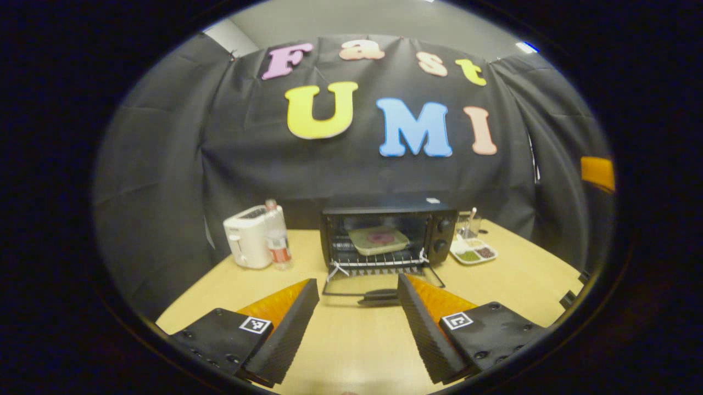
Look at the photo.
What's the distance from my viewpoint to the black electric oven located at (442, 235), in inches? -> 16.5in
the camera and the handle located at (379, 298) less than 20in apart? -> yep
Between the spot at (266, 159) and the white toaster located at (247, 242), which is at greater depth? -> the spot at (266, 159)
